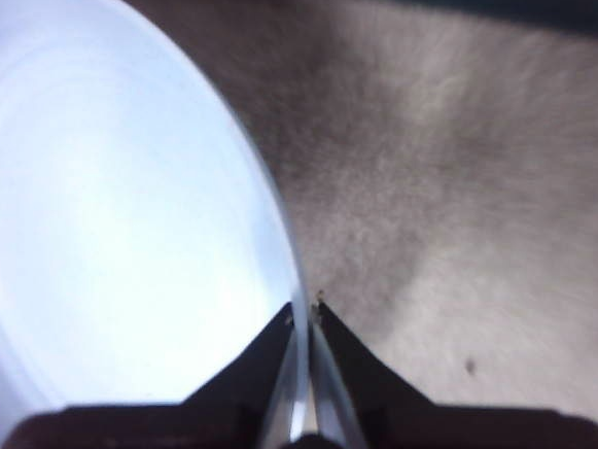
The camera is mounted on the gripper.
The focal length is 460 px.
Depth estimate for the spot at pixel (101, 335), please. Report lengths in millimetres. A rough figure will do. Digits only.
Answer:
186
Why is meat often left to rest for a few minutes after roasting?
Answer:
Resting lets the juices settle back through the meat so that less runs out when it is carved.
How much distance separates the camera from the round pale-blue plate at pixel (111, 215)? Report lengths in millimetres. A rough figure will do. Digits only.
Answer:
172
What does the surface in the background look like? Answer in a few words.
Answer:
A mottled brownish-grey surface
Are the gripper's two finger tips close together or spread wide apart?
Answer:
The finger tips are close together, with the rim of the pale round object between them.
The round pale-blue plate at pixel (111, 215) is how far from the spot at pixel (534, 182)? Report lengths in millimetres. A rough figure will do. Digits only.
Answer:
147
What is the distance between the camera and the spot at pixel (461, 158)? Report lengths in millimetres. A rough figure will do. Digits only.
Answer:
154
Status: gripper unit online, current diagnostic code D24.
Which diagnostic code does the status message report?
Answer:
The status message reports diagnostic code D24.
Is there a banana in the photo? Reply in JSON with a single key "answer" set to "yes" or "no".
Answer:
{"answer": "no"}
